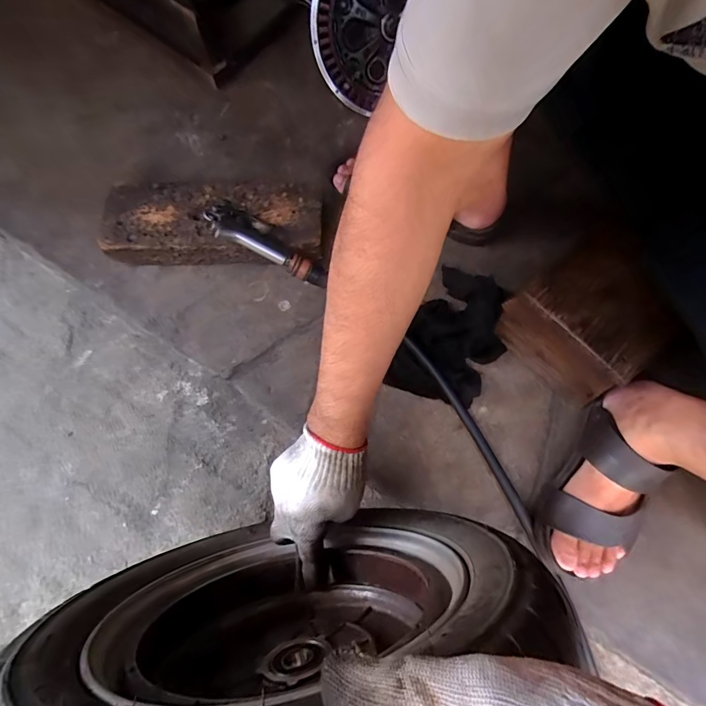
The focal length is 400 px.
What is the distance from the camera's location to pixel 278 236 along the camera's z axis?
531 millimetres

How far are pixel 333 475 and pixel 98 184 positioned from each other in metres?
0.586

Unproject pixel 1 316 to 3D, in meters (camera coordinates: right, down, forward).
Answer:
(-0.513, -0.054, 0.585)

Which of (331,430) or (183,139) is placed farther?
(183,139)

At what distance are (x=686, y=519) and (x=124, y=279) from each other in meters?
0.823

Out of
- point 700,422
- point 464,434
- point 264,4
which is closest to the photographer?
point 700,422

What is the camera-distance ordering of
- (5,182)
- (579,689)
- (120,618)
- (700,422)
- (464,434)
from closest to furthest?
(579,689) < (120,618) < (700,422) < (464,434) < (5,182)

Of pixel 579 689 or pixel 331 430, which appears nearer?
pixel 579 689

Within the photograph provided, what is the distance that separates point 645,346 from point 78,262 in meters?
0.743

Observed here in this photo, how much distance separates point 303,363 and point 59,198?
17.90 inches

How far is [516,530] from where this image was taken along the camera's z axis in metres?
0.494

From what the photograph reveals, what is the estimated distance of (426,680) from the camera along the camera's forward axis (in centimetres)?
14.5

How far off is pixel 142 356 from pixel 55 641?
1.219 feet

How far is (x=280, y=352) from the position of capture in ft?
1.789

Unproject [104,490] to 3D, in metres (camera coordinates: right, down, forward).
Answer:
(-0.328, 0.181, 0.530)

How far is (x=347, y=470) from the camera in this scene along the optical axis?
36.6 cm

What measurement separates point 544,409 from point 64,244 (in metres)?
0.718

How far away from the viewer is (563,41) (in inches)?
7.50

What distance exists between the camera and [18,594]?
51.8 centimetres

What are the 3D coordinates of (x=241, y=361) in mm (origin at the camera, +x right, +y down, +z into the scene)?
(-150, 12, 540)

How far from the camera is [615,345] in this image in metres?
0.445

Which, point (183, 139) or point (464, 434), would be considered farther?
point (183, 139)

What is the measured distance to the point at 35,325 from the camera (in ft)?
1.896
